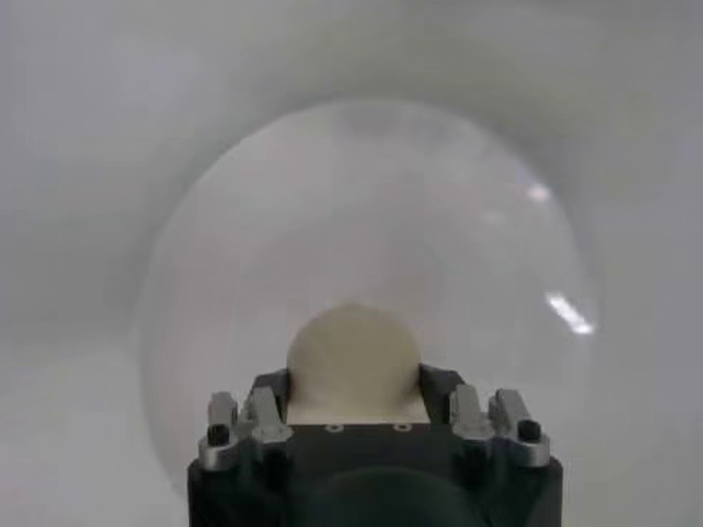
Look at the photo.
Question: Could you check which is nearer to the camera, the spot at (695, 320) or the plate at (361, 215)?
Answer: The plate at (361, 215).

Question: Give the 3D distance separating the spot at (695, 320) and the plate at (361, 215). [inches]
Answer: The distance is about 11.9 in.

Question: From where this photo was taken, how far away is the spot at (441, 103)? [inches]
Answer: The camera is 13.2 in from the spot at (441, 103).

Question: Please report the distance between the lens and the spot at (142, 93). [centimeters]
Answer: The camera is 28.6 cm from the spot at (142, 93).

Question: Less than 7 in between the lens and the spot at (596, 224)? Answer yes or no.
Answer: No

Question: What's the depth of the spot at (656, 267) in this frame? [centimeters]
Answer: Its depth is about 38.6 cm.

